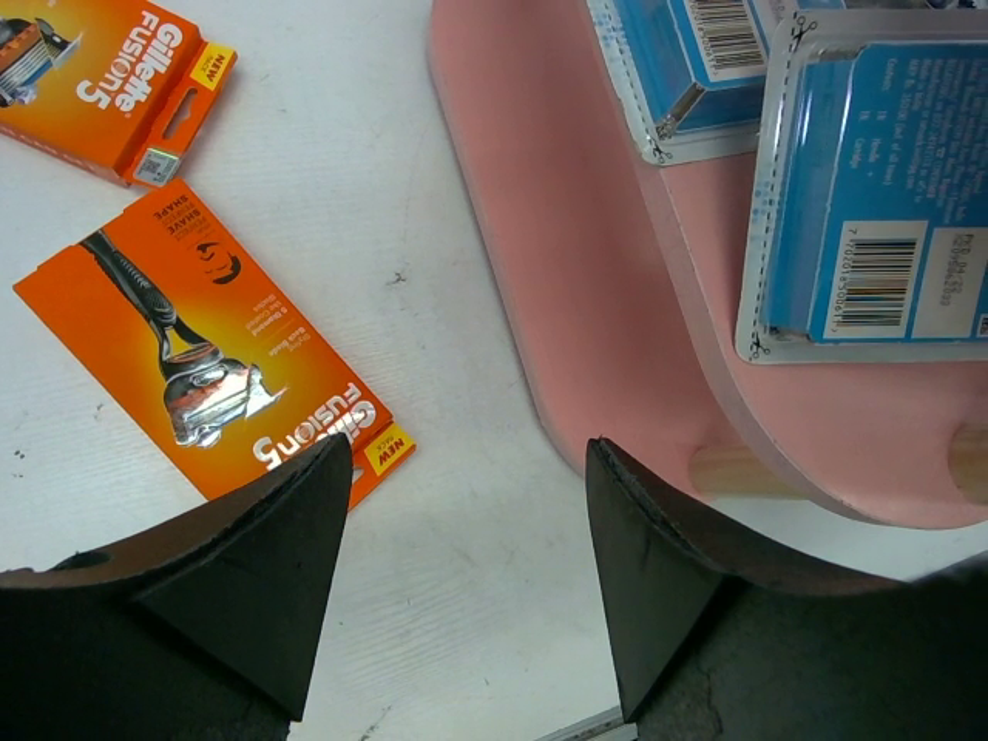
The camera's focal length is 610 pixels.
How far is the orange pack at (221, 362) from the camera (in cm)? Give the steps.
True span ≈ 9.8 cm
Opposite edges: (145, 431), (289, 302)
Span in the image = √((289 - 145)² + (431 - 302)²) = 193 px
Distance = focal length × true span / span in the image = 610 × 9.8 / 193 = 31.0 cm
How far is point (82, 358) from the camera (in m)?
0.302
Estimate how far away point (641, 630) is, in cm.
9.6
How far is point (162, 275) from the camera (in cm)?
31.7
